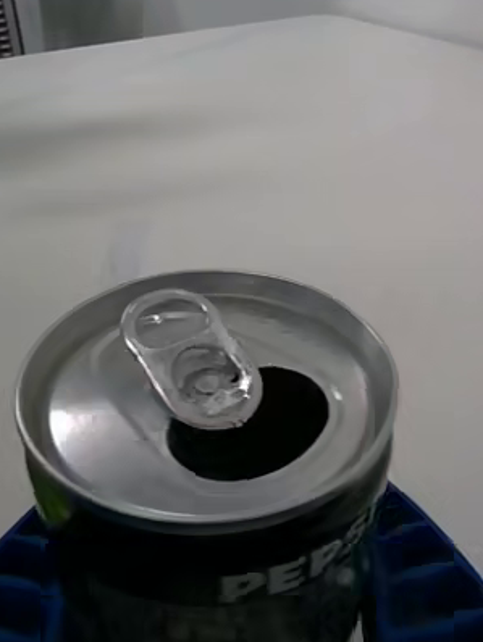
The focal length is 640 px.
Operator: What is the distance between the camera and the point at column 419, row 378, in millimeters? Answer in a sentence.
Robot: The distance between the lens and the point at column 419, row 378 is 245mm.
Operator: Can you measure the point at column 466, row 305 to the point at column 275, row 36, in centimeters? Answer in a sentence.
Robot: A string stretched from the point at column 466, row 305 to the point at column 275, row 36 would measure 60.5cm.
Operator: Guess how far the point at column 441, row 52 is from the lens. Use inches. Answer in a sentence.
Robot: Seen from the camera, the point at column 441, row 52 lies at a depth of 26.8in.
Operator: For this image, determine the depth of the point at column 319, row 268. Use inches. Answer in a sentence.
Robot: From where the picture was taken, the point at column 319, row 268 is about 12.3in away.
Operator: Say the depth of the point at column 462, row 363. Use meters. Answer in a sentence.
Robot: The point at column 462, row 363 is at a depth of 0.251m.
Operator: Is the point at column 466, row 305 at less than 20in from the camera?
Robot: Yep.
